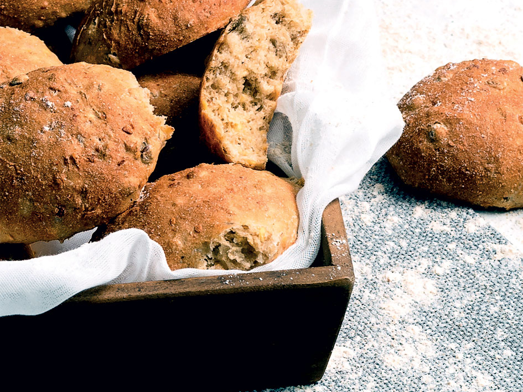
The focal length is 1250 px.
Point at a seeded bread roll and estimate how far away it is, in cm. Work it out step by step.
Location: (215, 216)
Edge pixels: (98, 229), (299, 216)
Span in the image = sqrt((299 - 98)^2 + (229 - 216)^2) = 201 px
Real span: about 9.5 cm
Depth = focal length * real span / span in the image = 1250 * 9.5 / 201 = 59.1 cm
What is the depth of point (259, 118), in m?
0.67
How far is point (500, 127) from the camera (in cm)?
75.0
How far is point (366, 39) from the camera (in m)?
0.73
